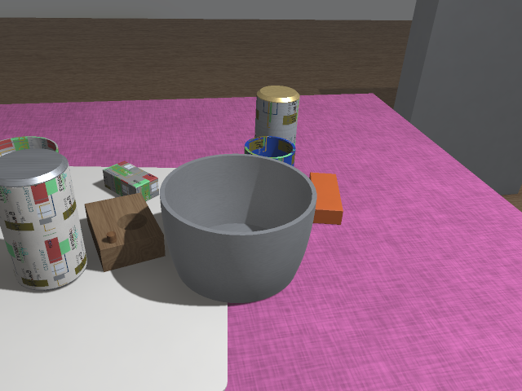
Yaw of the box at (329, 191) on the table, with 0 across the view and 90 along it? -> 88°.
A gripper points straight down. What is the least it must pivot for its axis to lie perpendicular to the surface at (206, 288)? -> 77°.
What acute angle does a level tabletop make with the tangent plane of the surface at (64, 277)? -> 90°.
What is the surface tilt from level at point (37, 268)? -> 90°.
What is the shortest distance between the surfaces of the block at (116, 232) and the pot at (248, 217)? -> 5 millimeters.
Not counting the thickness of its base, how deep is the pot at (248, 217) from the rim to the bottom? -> 85 millimeters.
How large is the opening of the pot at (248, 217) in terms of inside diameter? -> 142 millimeters.
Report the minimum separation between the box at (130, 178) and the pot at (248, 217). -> 87 millimeters.
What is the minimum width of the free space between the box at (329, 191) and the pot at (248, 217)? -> 46 millimeters.
